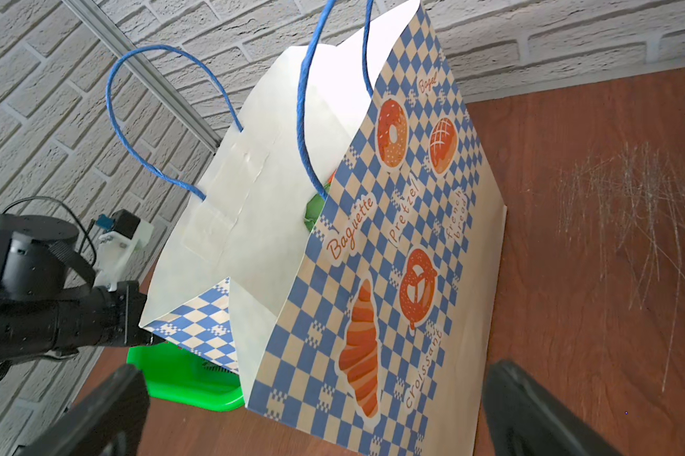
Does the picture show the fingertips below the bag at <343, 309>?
Yes.
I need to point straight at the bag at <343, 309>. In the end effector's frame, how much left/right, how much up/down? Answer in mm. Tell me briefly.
The gripper should go 12 millimetres right and 61 millimetres down.
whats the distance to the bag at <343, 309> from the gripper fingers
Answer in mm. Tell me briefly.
The fingertips are 107 millimetres from the bag at <343, 309>.
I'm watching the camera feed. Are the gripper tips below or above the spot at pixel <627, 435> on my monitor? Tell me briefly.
The gripper tips appear above the spot at pixel <627, 435> in the picture.
